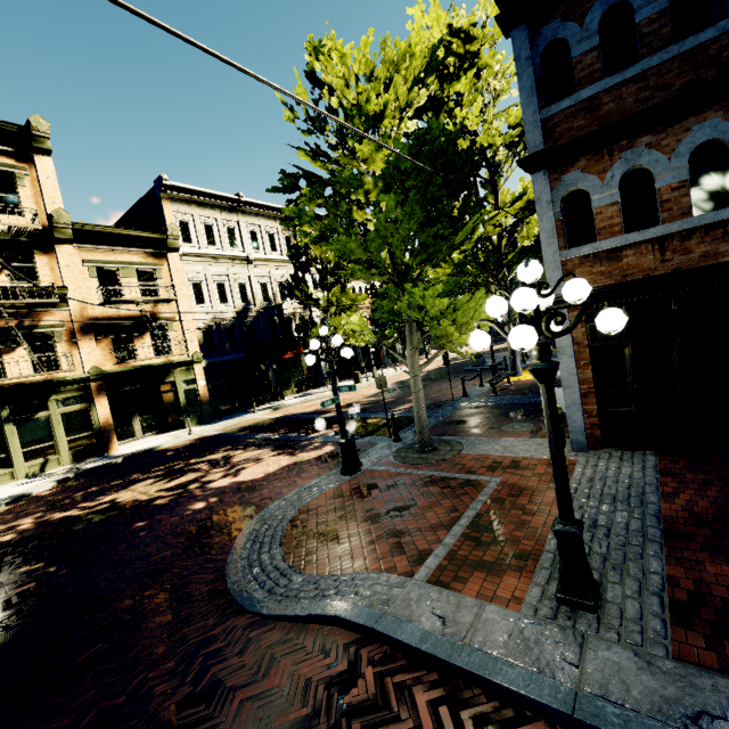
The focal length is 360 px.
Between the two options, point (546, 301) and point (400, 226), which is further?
point (400, 226)

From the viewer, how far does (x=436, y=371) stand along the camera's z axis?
88.0 feet

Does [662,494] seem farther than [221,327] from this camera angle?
No

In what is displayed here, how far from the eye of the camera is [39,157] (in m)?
16.5

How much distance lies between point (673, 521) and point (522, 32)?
9033 mm

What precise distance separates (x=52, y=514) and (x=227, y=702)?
10394 mm

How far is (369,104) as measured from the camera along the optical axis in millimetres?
7746

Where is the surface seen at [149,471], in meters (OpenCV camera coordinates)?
(-7.93, 3.93, 13.46)

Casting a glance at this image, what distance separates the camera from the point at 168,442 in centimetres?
1764

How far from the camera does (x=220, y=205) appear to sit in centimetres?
2409

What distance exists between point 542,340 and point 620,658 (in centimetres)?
295

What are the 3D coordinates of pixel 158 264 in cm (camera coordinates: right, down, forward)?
(-1139, -552, 2019)

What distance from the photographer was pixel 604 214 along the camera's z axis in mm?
7000

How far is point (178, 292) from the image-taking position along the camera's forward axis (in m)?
20.8

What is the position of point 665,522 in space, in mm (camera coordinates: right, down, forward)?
(4172, 2184, 5047)

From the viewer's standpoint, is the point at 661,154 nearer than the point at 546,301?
No

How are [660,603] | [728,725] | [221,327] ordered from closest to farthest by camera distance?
[728,725]
[660,603]
[221,327]

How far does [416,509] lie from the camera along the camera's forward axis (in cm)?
664

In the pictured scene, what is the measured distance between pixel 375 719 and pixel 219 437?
15.5m

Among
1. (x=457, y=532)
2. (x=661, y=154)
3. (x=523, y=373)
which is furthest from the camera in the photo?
(x=523, y=373)

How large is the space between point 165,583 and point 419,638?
453cm

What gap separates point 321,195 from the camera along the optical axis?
948 cm

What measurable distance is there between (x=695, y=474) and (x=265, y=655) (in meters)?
7.13
